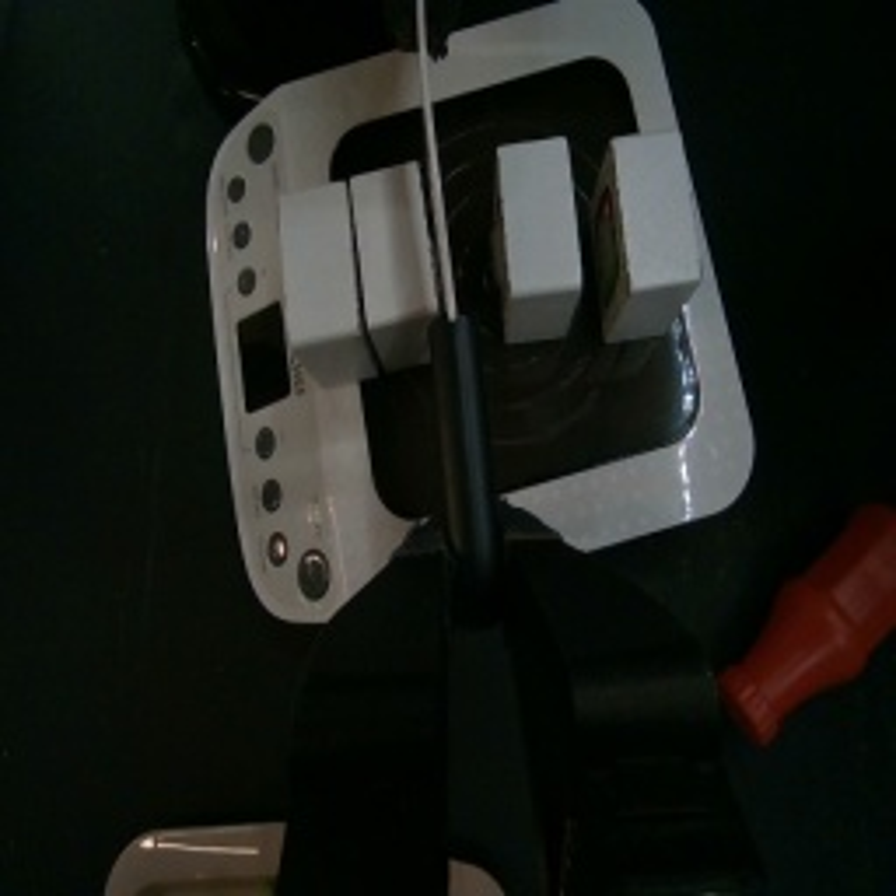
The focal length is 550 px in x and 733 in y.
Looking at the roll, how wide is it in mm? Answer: 23
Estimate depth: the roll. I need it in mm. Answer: 163
